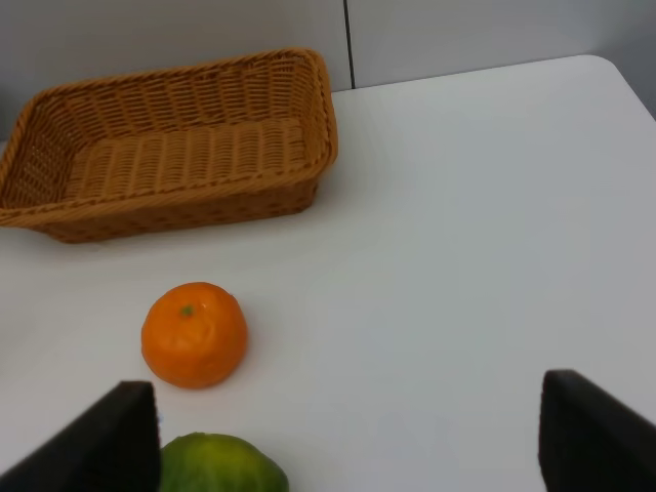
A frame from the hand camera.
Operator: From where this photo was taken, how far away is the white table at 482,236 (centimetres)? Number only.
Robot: 51.0
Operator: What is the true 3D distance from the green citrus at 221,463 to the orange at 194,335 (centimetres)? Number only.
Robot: 10.5
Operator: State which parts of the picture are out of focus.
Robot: The dark gripper fingers
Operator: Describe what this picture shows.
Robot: A wrist camera looks over a white table holding an empty brown woven basket, a round orange fruit and a green object partly cut off at the bottom edge, with dark blurry gripper fingers in the foreground.
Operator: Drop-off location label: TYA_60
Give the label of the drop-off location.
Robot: TYA_60
